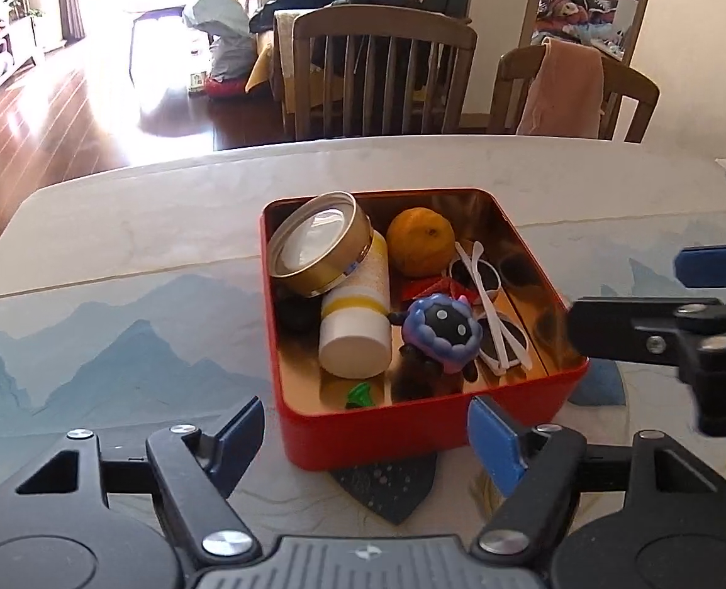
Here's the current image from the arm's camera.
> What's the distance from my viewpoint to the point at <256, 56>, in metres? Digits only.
2.059
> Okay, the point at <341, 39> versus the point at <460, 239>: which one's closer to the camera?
point at <460, 239>
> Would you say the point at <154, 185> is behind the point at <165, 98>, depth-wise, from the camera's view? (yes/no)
No
